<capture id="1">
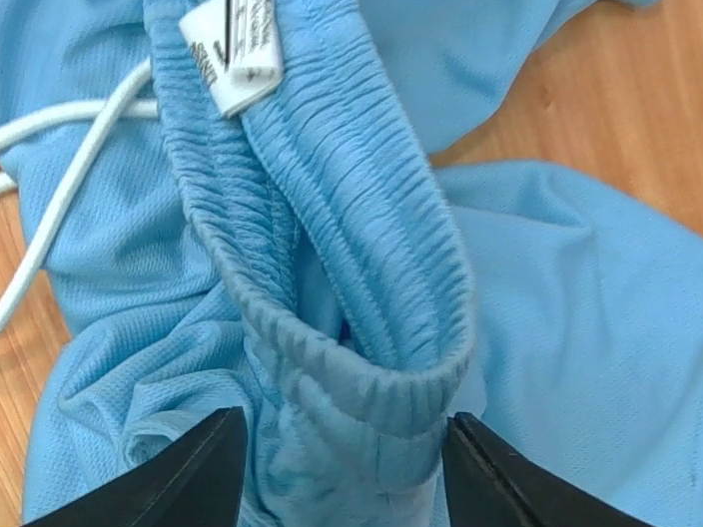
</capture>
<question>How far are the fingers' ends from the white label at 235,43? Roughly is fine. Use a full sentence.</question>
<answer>The gap from the gripper tips to the white label at 235,43 is around 12 cm.</answer>
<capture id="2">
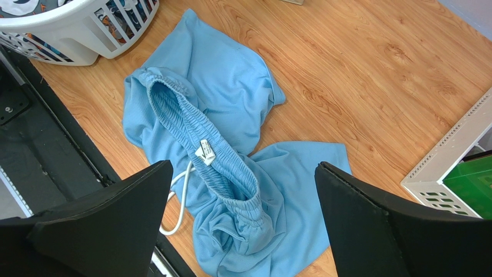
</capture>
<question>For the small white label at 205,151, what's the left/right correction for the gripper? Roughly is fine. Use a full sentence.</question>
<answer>Relative to the jaws, the side-to-side position of the small white label at 205,151 is 6 cm left.</answer>
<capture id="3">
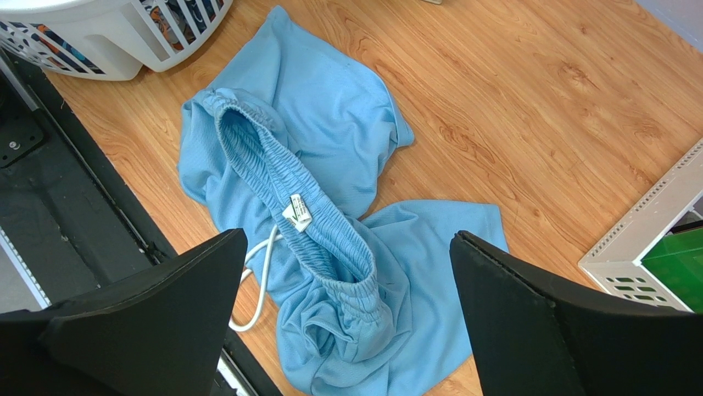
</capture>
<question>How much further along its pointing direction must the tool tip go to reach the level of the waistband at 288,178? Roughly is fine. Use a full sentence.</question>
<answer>In the pointing direction, the distance still to close between the jaws and the waistband at 288,178 is 18 cm.</answer>
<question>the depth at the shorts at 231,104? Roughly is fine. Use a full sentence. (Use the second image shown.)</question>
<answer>The shorts at 231,104 sits 47 cm from the camera.</answer>
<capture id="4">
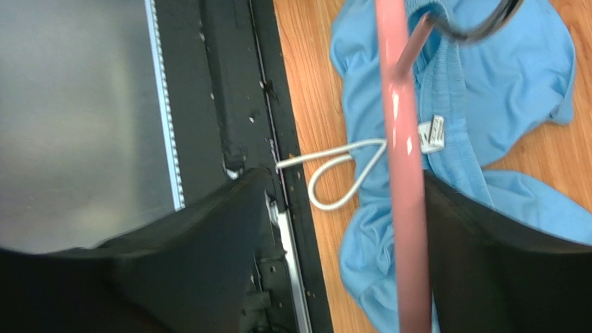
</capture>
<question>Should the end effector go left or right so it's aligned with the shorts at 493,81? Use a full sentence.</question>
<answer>Relative to my fingers, the shorts at 493,81 is on my right.</answer>
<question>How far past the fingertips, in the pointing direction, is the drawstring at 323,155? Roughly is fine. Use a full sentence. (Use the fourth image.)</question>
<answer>Along the gripper's pointing direction, the drawstring at 323,155 lies ahead of the fingertips by 16 cm.</answer>
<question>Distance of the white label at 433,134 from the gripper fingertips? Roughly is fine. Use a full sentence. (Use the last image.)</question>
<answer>Distance from the claw tips to the white label at 433,134 is estimated at 24 cm.</answer>
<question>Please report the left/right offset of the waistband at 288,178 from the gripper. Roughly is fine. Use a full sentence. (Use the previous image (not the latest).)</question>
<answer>Laterally, the waistband at 288,178 lies away from the gripper tips by 6 cm left.</answer>
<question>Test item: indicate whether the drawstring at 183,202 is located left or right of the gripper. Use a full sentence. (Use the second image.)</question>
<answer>Relative to my fingers, the drawstring at 183,202 is on my left.</answer>
